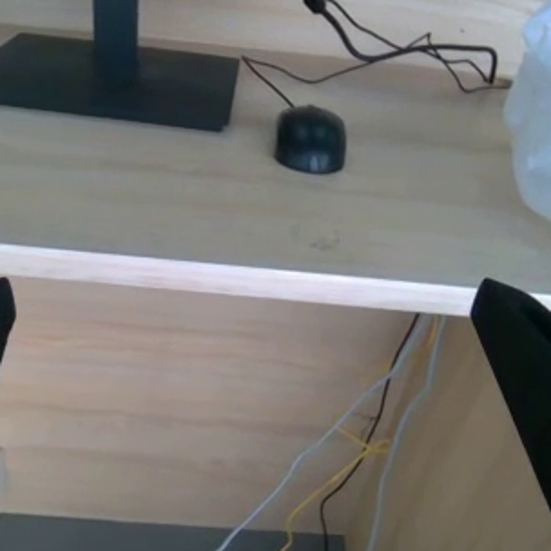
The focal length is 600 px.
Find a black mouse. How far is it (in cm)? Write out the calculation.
Location: (310, 129)
Edges: (278, 139), (345, 139)
Size in pixels = 345 − 278 = 67 px
True size ≈ 4.8 cm
Distance from the camera = focal length × true size ÷ size in pixels = 600 × 4.8 ÷ 67 = 43.0 cm
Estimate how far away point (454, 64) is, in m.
0.641
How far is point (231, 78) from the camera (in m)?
0.547
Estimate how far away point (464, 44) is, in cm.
70.8
